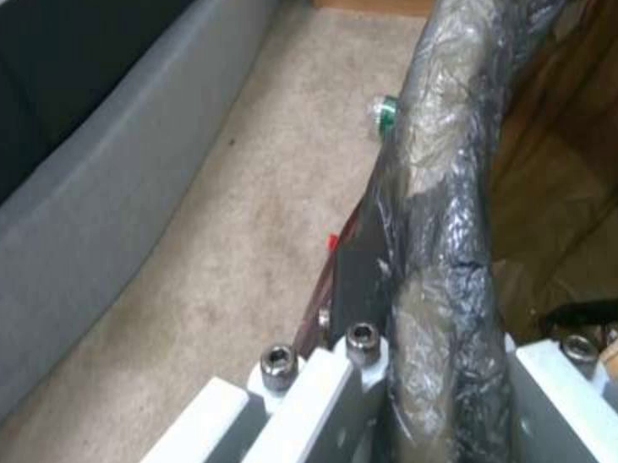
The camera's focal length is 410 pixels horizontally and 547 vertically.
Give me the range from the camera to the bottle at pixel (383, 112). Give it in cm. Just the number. 73
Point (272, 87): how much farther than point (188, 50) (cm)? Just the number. 21
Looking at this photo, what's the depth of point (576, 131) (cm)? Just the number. 23
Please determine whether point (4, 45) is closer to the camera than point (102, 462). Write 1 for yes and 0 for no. 1
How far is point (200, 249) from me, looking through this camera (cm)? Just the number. 68
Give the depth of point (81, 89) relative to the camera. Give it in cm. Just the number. 54
